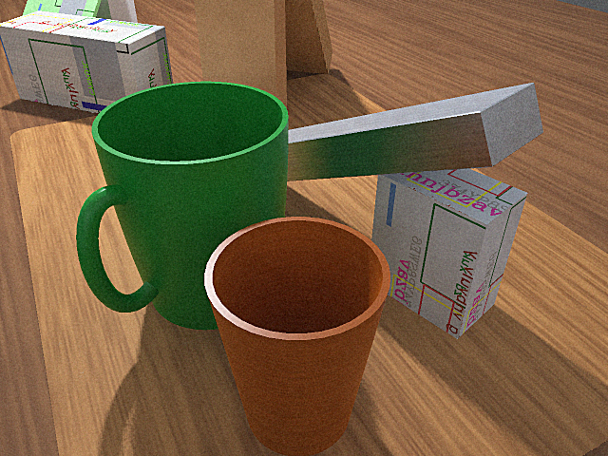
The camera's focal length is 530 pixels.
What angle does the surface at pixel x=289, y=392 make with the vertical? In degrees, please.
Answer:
7
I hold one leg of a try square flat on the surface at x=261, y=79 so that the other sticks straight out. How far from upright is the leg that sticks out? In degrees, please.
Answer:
90
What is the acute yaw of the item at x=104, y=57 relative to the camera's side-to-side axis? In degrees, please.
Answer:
21
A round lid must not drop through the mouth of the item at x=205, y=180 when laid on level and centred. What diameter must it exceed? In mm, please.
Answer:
93
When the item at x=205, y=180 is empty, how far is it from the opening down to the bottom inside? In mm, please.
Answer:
110
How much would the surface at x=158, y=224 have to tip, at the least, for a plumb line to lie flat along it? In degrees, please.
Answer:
3
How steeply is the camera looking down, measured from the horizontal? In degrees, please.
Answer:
36
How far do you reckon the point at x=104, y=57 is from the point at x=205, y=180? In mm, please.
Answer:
335
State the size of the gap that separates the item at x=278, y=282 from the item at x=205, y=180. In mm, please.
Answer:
22
